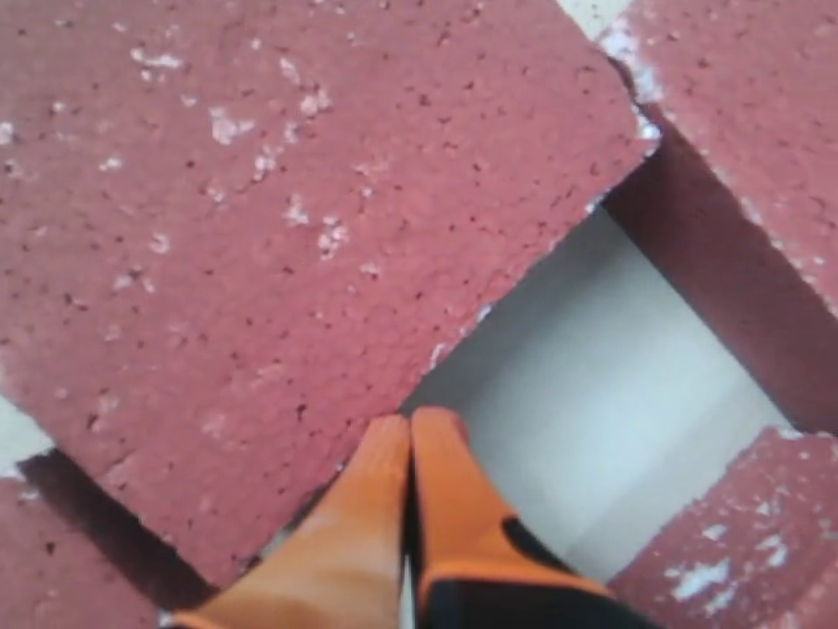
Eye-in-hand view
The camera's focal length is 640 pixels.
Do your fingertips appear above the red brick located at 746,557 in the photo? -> Yes.
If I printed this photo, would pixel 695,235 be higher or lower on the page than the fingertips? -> Pixel 695,235 is higher in the photo.
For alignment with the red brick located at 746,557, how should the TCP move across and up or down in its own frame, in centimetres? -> You'd move 7.4 centimetres to the right and 3.5 centimetres down.
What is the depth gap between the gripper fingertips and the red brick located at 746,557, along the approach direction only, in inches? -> About 0.5 inches, forward only.
